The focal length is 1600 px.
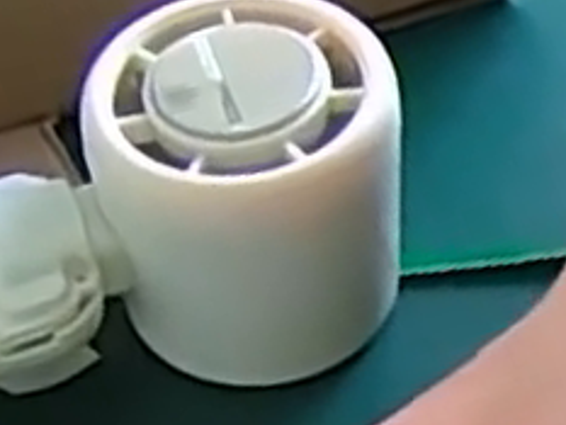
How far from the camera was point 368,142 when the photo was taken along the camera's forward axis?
272 millimetres

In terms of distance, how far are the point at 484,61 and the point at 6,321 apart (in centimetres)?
15.0

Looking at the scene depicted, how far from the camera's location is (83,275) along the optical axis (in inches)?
11.27

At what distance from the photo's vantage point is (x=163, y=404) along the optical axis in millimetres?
305

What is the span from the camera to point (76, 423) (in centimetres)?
30.3

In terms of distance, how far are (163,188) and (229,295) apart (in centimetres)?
2.4

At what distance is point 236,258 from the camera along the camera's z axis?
0.902 ft

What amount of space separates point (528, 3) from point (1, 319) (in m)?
0.174

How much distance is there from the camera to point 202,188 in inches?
10.53

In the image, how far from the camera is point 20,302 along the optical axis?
282 mm

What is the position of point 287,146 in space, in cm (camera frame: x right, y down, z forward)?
(0.1, -1.1, 27.3)

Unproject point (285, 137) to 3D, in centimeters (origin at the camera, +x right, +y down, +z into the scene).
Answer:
(0.0, -1.3, 27.4)

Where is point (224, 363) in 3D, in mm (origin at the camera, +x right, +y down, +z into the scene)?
(-11, 28, 297)

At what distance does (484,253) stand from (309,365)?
0.165ft

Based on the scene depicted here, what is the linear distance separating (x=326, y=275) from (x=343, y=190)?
1.8 centimetres

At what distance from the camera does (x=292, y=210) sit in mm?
270

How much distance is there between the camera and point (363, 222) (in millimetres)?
280
